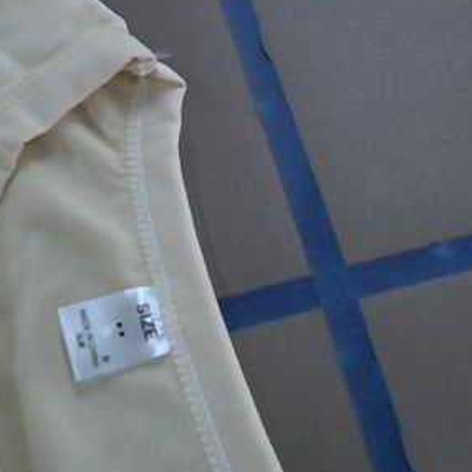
From this vantage point, how far off is the label at x=115, y=332 in millimetres? -> 200mm.
For my lab report, what is the width of the label at x=115, y=332 in millimetres? -> 25mm.
